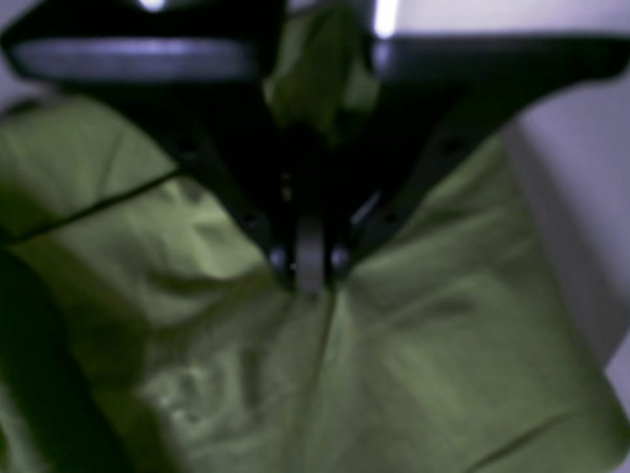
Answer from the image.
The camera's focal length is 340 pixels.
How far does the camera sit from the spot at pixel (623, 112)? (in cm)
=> Approx. 11.0 centimetres.
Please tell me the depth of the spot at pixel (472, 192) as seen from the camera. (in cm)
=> Approx. 11.5 centimetres.
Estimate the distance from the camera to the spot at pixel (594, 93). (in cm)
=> Approx. 11.1 centimetres.
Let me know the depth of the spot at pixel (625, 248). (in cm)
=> Approx. 11.0 centimetres.
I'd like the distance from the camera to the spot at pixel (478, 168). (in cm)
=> Approx. 11.5 centimetres.
